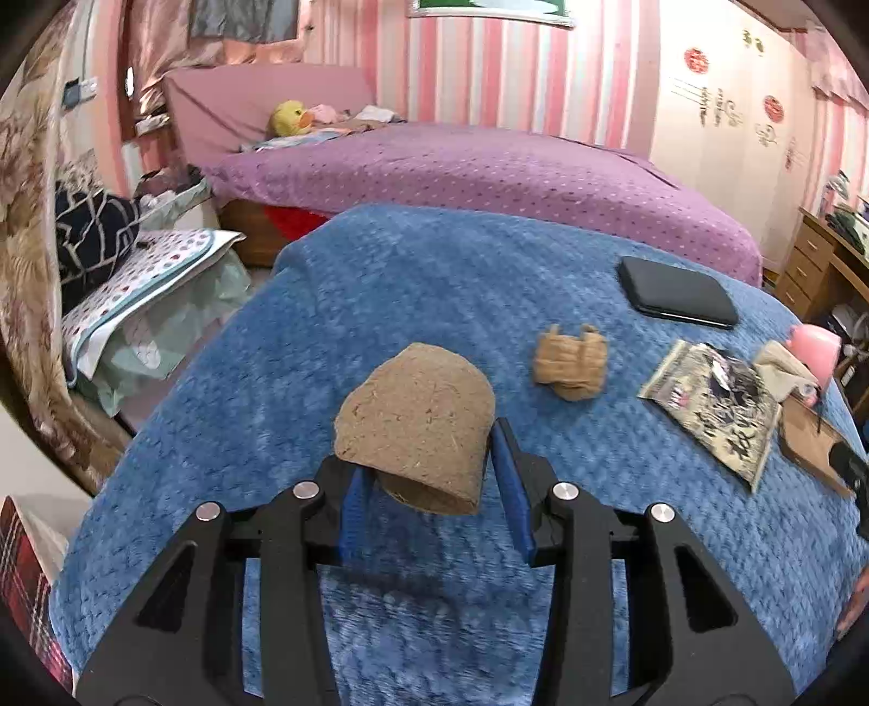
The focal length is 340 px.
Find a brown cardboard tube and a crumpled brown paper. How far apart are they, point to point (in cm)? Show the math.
Brown cardboard tube: at (416, 429), depth ~ 10.0 cm
Crumpled brown paper: at (571, 361), depth ~ 18.8 cm
Gap in the image plane ~ 8.8 cm
Depth gap = 18.8 - 10.0 = 8.8 cm
Straight-line distance = sqrt(gap in the image plane**2 + depth gap**2) = sqrt(8.8**2 + 8.8**2) = 12.4 cm
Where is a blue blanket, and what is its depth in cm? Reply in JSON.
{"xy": [435, 283], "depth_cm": 28.4}
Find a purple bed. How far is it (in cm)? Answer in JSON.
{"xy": [489, 169], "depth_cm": 84.5}
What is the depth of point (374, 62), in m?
2.081
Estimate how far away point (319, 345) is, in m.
0.225
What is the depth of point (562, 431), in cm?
18.3
